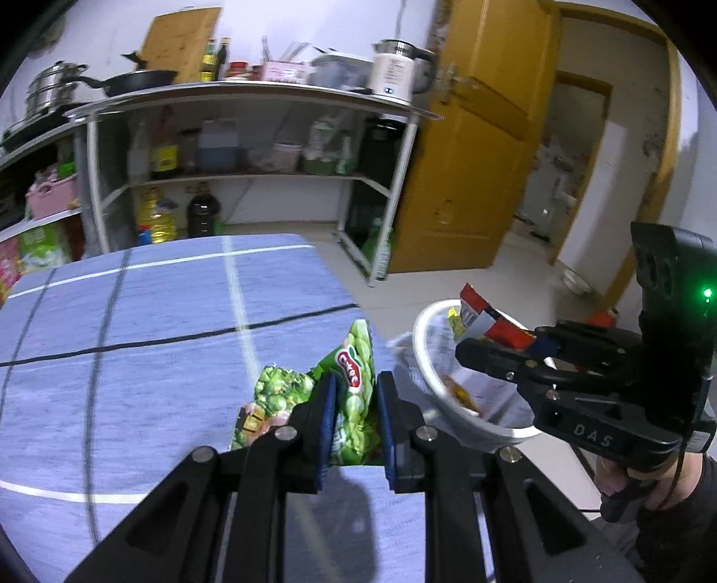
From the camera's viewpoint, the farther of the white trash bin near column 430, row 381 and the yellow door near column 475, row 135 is the yellow door.
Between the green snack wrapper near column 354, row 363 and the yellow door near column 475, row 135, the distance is 123.5 centimetres.
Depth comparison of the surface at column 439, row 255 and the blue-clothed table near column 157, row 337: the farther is the surface at column 439, row 255.
